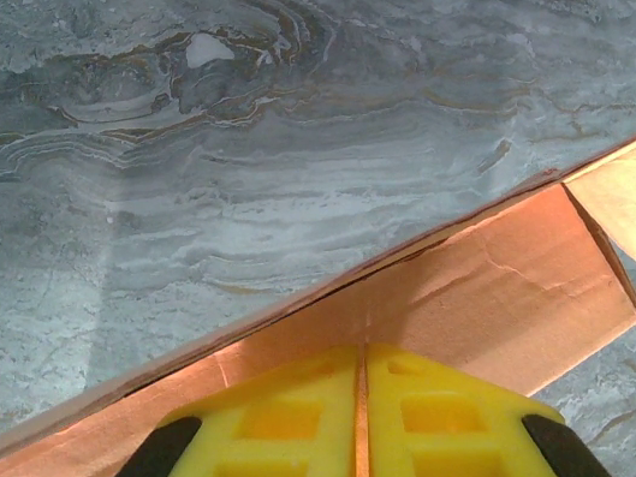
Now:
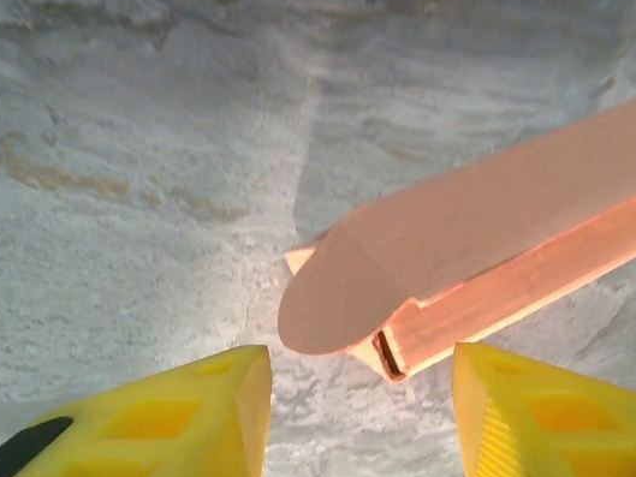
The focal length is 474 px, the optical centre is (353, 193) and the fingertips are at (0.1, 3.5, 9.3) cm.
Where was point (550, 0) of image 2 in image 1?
[412, 67]
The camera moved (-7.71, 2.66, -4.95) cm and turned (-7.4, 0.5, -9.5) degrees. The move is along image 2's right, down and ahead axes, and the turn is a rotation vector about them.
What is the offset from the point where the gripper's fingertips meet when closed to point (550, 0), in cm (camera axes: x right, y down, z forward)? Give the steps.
Same point in image 1: (412, 67)
Lens distortion: small
Without the rotation = (412, 67) rotated by (7.4, -0.5, 9.5) degrees = (436, 11)
Shift in x = 436 - 550 = -114 px
Pixels from centre = 436 - 353 = 83 px
Depth = (focal length × move right - pixels from centre × move ahead) / shift = (474 × (-7.71) - 83 × (-4.95)) / (-114) = (-3654.54 - (-410.85)) / (-114) = -3243.69 / (-114) = 28.5 cm
Right of the camera ≈ 11.9 cm
Down from the camera ≈ -11.7 cm
Offset = (right, down, depth) - fingertips = (11.9, -11.7, 28.5) - (0.1, 3.5, 9.3) = (11.8, -15.2, 19.2) cm
Between the fingers? no
